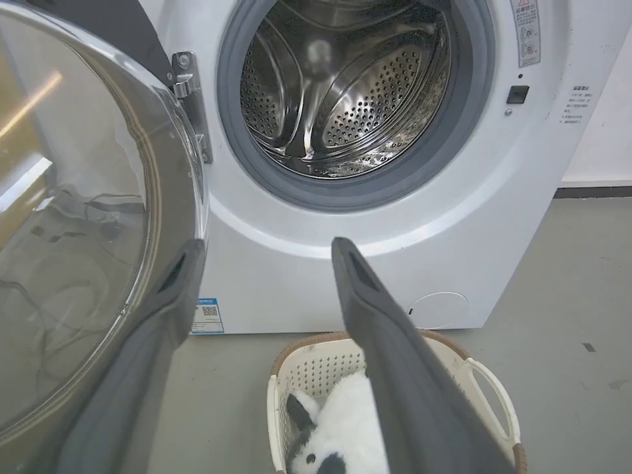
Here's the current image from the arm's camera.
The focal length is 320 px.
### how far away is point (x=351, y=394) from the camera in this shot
around 48.4 cm

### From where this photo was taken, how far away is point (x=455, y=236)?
around 53.7 cm

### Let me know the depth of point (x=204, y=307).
around 59.8 cm

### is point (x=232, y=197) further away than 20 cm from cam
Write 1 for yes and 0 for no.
1

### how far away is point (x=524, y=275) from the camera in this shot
around 86.4 cm

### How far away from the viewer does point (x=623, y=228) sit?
around 103.2 cm

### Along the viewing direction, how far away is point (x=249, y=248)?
around 51.8 cm

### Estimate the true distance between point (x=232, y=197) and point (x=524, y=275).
around 76.7 cm

